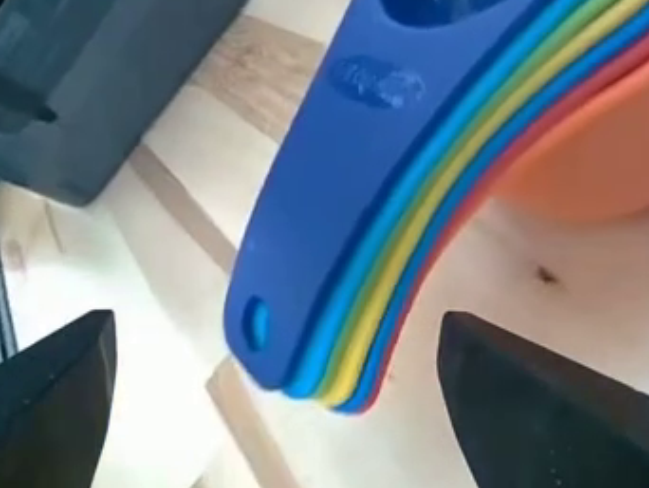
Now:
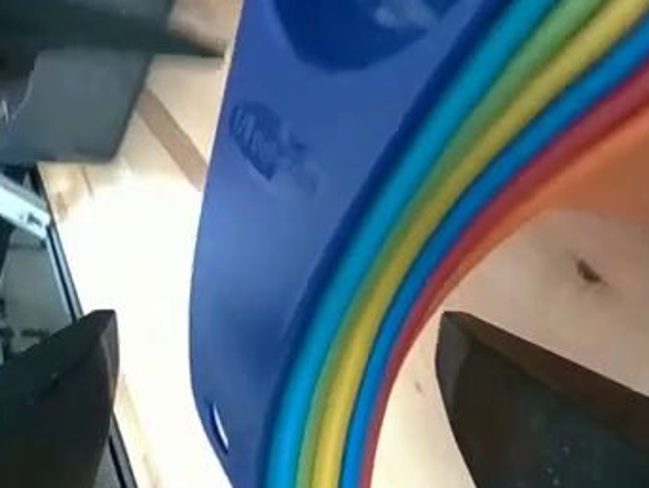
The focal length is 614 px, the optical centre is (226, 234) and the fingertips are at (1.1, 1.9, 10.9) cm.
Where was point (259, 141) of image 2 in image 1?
[360, 76]
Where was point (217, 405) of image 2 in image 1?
[263, 301]
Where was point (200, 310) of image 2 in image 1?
[264, 218]
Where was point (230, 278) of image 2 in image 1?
[303, 187]
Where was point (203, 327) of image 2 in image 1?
[264, 233]
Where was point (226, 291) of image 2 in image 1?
[296, 199]
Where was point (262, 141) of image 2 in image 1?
[364, 76]
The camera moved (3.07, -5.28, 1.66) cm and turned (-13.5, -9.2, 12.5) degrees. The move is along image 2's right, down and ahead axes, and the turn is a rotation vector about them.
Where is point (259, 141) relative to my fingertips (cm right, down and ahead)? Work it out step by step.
Match in image 1: (360, 76)
Lens distortion: small
Without the rotation = (360, 76) rotated by (13.5, 9.2, -12.5) degrees = (426, -145)
Parallax in y = -145 − 141 = -286 px
Pixels from centre = -145 − 234 = -379 px
Depth = (focal length × move down − pixels from centre × move ahead) ÷ parallax = (614 × (-5.28) − (-379) × 1.66) ÷ (-286) = (-3241.92 − (-629.14)) ÷ (-286) = -2612.78 ÷ (-286) = 9.1 cm
Right of the camera = (x − centre x) × depth ÷ focal length = (259 − 226) × 9.1 ÷ 614 = 0.5 cm
Down from the camera = (y − centre y) × depth ÷ focal length = (141 − 234) × 9.1 ÷ 614 = -1.4 cm
Offset = (right, down, depth) − fingertips = (0.5, -1.4, 9.1) − (1.1, 1.9, 10.9) = (-0.6, -3.3, -1.8) cm
Between the fingers? no
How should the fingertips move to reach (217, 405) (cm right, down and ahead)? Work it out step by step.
Match in image 1: (263, 301)
Lens distortion: small
Without the rotation = (263, 301) rotated by (13.5, 9.2, -12.5) degrees = (362, 135)
Parallax in y = 135 − 405 = -270 px
Pixels from centre = 135 − 234 = -99 px
Depth = (focal length × move down − pixels from centre × move ahead) ÷ parallax = (614 × (-5.28) − (-99) × 1.66) ÷ (-270) = (-3241.92 − (-164.34)) ÷ (-270) = -3077.58 ÷ (-270) = 11.4 cm
Right of the camera = (x − centre x) × depth ÷ focal length = (217 − 226) × 11.4 ÷ 614 = -0.2 cm
Down from the camera = (y − centre y) × depth ÷ focal length = (405 − 234) × 11.4 ÷ 614 = 3.2 cm
Offset = (right, down, depth) − fingertips = (-0.2, 3.2, 11.4) − (1.1, 1.9, 10.9) = (-1.3, 1.3, 0.5) cm
Between the fingers? maybe
